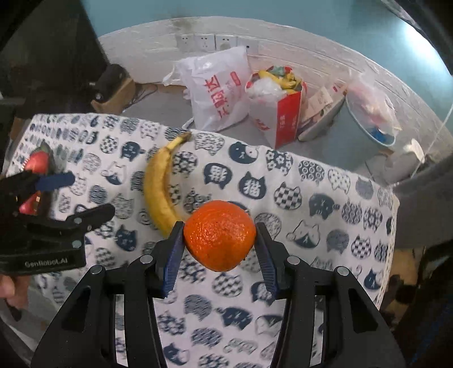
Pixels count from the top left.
Seen from the camera, the cat-print tablecloth at <311, 204> lies at a depth of 0.21 m.
The actual distance between the cat-print tablecloth at <311, 204> and the orange at <220, 235> is close to 0.17 m.
A gripper closing on the orange at <220, 235> needs an opening of about 0.04 m.
The depth of the orange at <220, 235> is 0.09 m.
